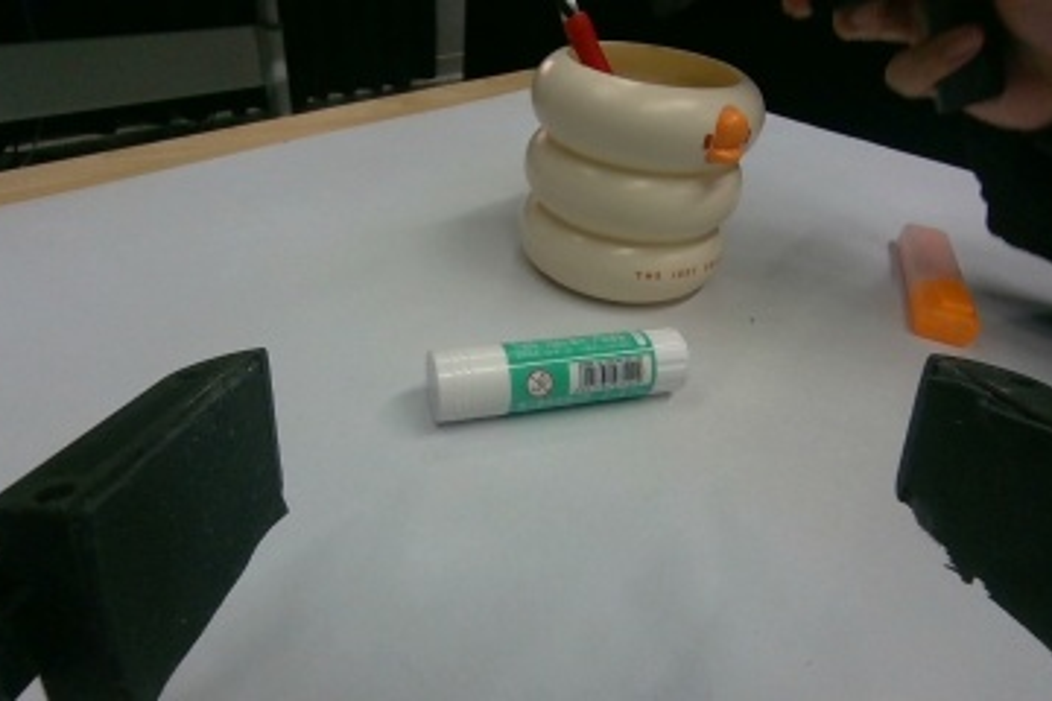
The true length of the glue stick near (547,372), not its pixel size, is 97 millimetres.
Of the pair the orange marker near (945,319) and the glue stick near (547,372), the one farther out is the orange marker.
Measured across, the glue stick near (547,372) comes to 23 millimetres.
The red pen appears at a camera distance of 277 millimetres.
